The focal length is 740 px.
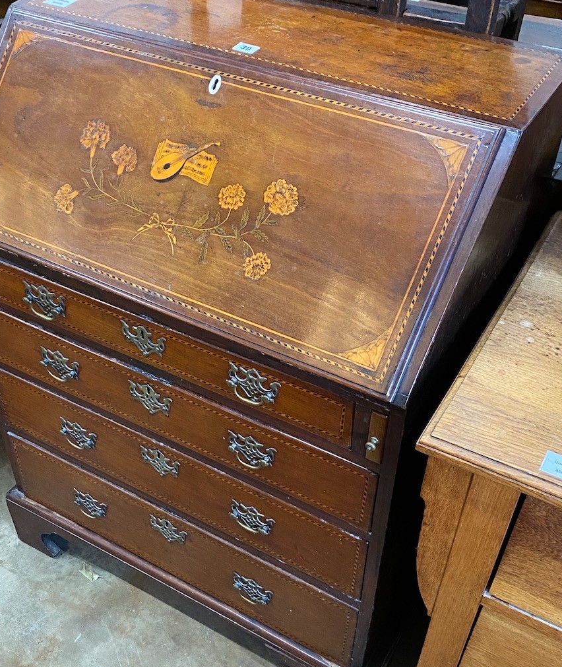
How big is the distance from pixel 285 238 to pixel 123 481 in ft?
2.48

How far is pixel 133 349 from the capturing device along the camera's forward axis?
1320 mm

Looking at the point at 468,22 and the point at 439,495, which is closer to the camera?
the point at 439,495

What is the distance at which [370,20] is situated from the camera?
138 centimetres

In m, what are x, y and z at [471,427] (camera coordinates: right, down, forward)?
(0.25, 0.12, 0.96)

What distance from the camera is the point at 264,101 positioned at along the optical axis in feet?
3.93

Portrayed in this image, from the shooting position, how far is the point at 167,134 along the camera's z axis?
1236 millimetres

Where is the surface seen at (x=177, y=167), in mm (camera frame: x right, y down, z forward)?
(-170, -273, 1220)

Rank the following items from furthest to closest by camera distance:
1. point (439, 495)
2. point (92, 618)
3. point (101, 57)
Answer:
point (92, 618) > point (101, 57) > point (439, 495)

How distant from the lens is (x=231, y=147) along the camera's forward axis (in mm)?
1192

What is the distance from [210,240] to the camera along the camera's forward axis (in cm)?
118

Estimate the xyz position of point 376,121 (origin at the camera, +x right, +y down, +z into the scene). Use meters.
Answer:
(0.14, -0.32, 1.13)

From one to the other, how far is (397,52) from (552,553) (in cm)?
84

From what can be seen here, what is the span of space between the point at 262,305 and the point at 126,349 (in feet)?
1.08

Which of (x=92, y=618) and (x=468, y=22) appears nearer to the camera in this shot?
(x=468, y=22)

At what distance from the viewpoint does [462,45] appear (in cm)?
130

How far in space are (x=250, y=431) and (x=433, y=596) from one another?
0.40m

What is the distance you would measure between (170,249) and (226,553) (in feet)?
2.24

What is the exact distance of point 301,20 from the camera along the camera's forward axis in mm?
1381

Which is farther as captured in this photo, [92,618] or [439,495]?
[92,618]

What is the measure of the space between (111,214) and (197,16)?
0.43m

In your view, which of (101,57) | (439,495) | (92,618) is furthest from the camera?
(92,618)

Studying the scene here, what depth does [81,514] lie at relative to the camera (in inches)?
69.6
